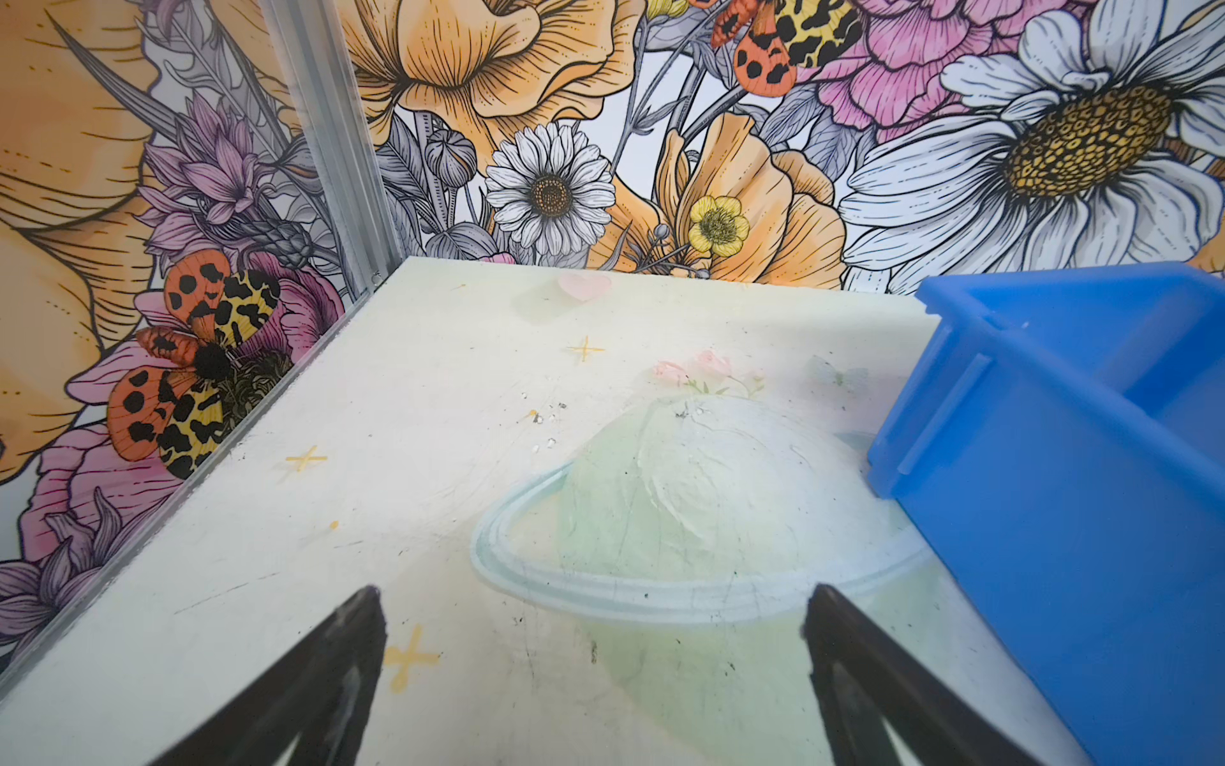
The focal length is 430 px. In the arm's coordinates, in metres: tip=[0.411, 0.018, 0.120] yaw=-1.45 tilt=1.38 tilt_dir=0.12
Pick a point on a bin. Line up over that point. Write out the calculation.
Bin: pixel (1074, 518)
Going straight down, the gripper lands at: (588, 760)
Error right in the picture ≈ 0.177 m
Error up in the picture ≈ 0.048 m
Picture right, in the arm's axes = (cos(yaw), sin(yaw)) = (cos(-1.45), sin(-1.45)) = (0.121, -0.993)
Picture up, in the arm's axes = (-sin(yaw), cos(yaw)) = (0.993, 0.121)
Move = error right × picture right + error up × picture up = 0.177 × (0.121, -0.993) + 0.048 × (0.993, 0.121) = (0.069, -0.170) m
Target = tip + move = (0.411, 0.018) + (0.069, -0.170) = (0.480, -0.152) m
Distance to move = √(0.069² + (-0.170)²) = 0.183 m
Lined up to begin with (within 0.02 m)? 0.183 ≥ 0.02, so no
